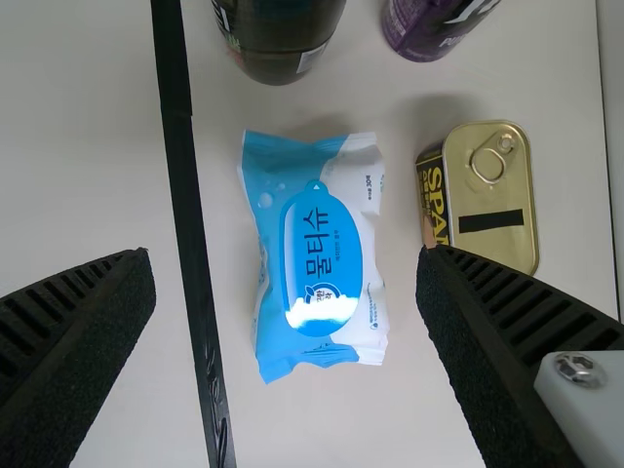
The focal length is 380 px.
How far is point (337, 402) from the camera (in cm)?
27.2
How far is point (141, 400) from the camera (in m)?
0.256
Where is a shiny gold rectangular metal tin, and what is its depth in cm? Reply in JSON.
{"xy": [487, 200], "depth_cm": 23.4}
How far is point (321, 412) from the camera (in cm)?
27.1
